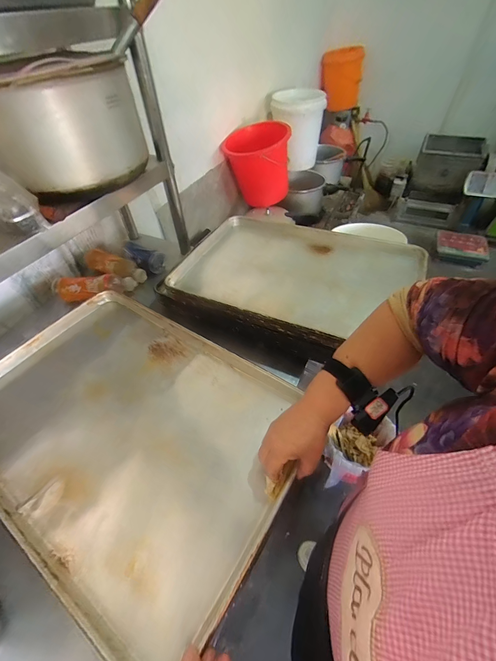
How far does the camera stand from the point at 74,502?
440 mm

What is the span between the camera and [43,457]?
485 mm

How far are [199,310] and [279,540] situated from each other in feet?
3.219

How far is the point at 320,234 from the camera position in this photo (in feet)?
2.854

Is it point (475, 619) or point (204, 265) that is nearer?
point (475, 619)

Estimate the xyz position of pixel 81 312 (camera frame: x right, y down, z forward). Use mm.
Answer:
(-390, -41, 675)

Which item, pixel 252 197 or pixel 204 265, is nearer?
pixel 204 265

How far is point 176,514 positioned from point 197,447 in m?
0.102

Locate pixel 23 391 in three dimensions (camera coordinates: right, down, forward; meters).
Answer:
(-0.410, 0.112, 0.527)

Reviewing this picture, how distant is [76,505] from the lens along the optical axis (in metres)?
0.438

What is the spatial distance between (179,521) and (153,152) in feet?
2.752

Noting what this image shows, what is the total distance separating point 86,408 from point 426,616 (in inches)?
21.48

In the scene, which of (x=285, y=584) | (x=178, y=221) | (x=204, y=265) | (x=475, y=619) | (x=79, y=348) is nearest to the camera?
(x=475, y=619)

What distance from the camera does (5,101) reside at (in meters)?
0.491

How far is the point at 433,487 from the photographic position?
227 mm

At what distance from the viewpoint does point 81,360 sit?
595 mm

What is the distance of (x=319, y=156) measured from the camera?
6.378ft

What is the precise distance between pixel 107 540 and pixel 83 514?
0.065 m

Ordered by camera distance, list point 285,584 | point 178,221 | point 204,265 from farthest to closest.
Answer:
1. point 285,584
2. point 178,221
3. point 204,265

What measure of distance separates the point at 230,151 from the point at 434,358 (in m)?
1.468

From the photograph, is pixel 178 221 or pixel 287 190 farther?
pixel 287 190

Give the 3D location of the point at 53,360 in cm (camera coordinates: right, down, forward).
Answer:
(-38.5, 6.0, 57.2)

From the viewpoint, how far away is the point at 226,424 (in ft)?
1.687
